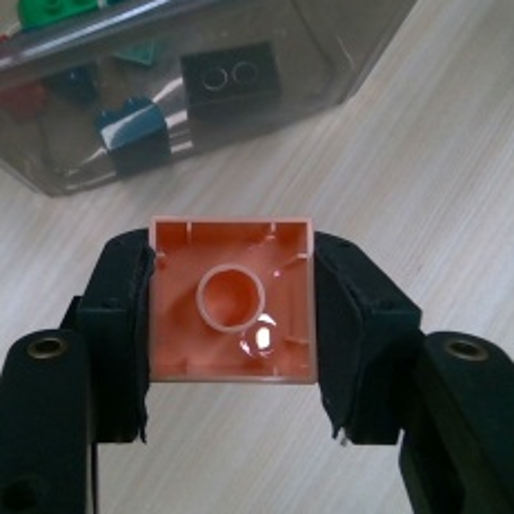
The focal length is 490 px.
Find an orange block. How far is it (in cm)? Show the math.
Position in the image: (230, 281)
Edges: (232, 221), (232, 379)
Size in pixels = 379 − 221 = 158 px
Physical size ≈ 3.2 cm
Depth = focal length × physical size / size in pixels = 490 × 3.2 / 158 = 9.9 cm
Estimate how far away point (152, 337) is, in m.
0.096
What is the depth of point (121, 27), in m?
0.138
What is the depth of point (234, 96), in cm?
21.2
